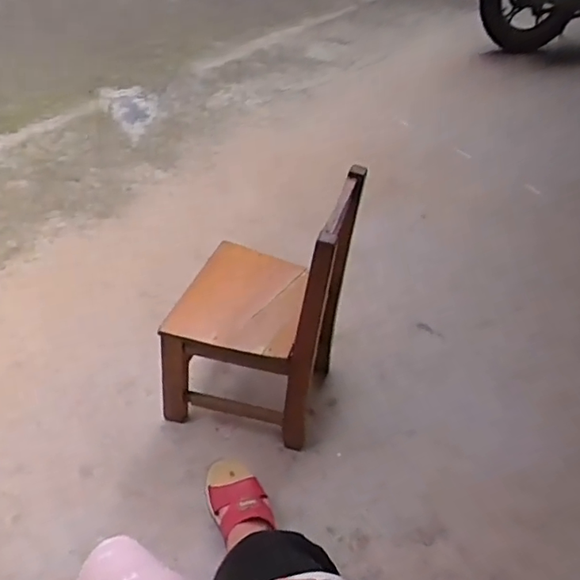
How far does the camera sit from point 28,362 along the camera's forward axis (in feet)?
3.772

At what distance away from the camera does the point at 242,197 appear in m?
1.746

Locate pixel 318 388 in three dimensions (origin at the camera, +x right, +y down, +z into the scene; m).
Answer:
(0.062, 0.216, 1.212)

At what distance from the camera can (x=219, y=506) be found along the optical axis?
91.1 cm

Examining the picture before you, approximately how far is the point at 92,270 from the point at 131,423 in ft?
1.634

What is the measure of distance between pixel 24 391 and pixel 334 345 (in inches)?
26.16

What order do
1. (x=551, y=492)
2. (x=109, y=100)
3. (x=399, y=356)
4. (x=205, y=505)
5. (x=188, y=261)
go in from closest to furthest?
(x=205, y=505) → (x=551, y=492) → (x=399, y=356) → (x=188, y=261) → (x=109, y=100)

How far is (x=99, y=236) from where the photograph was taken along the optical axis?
1.634 m

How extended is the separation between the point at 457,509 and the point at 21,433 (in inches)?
32.41

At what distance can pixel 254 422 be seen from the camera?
3.606 ft

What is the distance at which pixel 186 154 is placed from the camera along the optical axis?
2.000 m

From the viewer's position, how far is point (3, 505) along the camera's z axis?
95.6cm

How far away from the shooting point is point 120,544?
479mm

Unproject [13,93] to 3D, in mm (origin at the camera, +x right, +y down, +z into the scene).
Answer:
(-1091, -773, 2177)

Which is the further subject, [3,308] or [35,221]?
[35,221]

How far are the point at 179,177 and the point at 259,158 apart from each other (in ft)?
0.928

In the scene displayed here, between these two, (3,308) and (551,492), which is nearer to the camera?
(551,492)

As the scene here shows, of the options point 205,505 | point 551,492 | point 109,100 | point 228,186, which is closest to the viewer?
point 205,505

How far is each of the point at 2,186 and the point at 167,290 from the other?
0.693 m

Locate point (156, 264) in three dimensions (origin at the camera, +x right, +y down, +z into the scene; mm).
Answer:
(-371, -72, 1537)

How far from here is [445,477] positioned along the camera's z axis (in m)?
1.096

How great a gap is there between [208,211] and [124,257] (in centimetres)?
32.8

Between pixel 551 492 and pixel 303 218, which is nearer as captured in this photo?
pixel 551 492
